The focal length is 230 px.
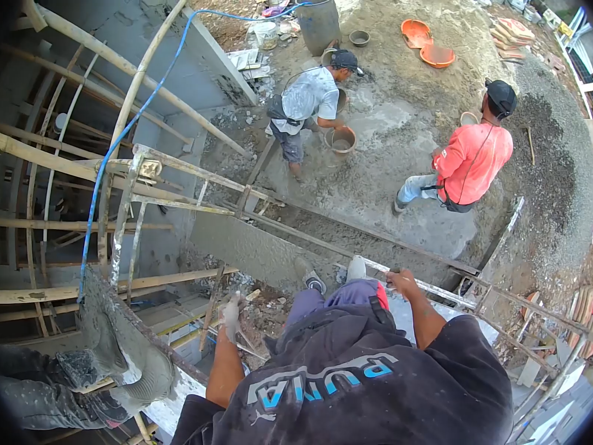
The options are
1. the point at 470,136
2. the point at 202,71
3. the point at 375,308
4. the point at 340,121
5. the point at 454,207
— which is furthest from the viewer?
the point at 202,71

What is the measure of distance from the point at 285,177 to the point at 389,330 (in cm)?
189.2

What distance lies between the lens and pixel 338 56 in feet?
3.909

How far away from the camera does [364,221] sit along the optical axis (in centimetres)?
196.6

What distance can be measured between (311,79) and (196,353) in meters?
2.674

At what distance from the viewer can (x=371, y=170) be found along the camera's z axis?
6.724 feet

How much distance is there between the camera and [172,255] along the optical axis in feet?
9.070

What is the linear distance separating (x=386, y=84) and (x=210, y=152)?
2289 mm

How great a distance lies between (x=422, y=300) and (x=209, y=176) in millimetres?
1120

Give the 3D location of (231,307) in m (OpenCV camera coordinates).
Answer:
(-0.176, 0.230, 0.567)

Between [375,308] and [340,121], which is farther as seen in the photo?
[340,121]

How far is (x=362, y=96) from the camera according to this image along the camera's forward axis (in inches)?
83.78

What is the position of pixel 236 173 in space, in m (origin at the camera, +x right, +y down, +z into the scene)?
(-0.715, -0.584, 2.629)

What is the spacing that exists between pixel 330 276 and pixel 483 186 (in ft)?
3.484

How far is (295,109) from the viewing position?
143.4 centimetres

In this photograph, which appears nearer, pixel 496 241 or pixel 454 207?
pixel 454 207

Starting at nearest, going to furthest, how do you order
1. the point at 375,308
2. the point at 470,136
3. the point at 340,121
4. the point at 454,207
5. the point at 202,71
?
1. the point at 375,308
2. the point at 470,136
3. the point at 454,207
4. the point at 340,121
5. the point at 202,71

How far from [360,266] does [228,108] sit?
8.501 feet

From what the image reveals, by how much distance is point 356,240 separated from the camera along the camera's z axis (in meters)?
2.209

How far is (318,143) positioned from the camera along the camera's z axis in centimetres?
227.2

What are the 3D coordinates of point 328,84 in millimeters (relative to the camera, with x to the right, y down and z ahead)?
(207, -893, 1272)

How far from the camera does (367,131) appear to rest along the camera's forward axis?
2.115 meters

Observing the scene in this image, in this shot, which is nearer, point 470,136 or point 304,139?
point 470,136
